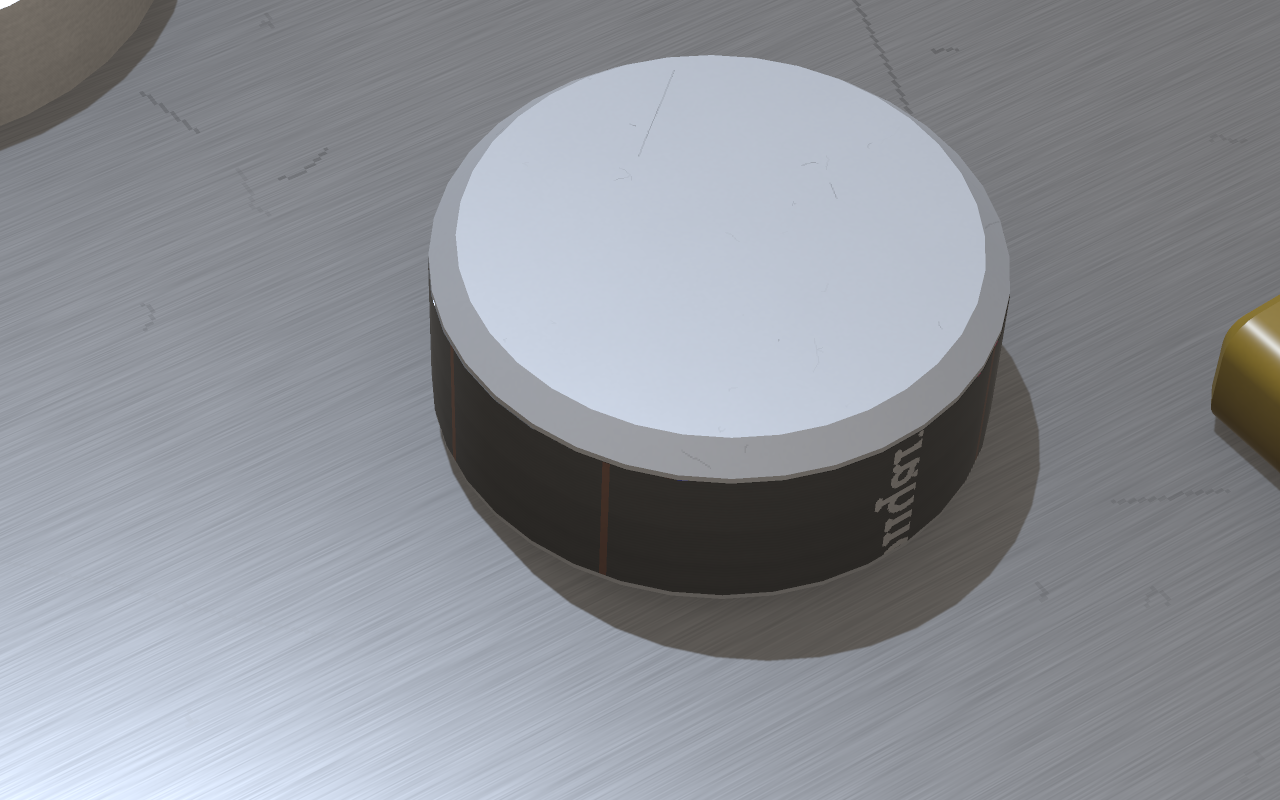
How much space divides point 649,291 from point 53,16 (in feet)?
0.404

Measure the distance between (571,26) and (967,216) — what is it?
0.104 m

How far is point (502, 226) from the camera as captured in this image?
0.461 metres

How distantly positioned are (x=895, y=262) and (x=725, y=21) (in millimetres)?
99

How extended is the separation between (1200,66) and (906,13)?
0.167ft

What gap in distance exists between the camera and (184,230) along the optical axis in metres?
0.507

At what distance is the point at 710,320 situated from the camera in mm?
450

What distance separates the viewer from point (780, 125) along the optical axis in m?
0.477

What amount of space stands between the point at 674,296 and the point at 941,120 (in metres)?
0.094

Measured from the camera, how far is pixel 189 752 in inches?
17.38

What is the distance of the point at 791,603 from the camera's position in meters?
0.462

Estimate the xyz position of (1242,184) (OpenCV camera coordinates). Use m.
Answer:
(0.099, -0.035, 0.521)

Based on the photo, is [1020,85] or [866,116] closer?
[866,116]

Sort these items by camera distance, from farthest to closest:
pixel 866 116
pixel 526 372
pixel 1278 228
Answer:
pixel 1278 228
pixel 866 116
pixel 526 372

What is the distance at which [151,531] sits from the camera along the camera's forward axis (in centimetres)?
46.7

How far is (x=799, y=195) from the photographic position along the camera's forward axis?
46.7cm

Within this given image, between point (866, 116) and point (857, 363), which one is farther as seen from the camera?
point (866, 116)

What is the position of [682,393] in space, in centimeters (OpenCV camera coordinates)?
(0.6, -0.1, 44.1)

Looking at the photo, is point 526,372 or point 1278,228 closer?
point 526,372

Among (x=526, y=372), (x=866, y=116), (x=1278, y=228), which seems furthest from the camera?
(x=1278, y=228)

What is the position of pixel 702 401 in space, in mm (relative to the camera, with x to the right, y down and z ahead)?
(9, 0, 440)

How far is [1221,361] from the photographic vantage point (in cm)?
47.5

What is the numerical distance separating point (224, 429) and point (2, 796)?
0.234 feet
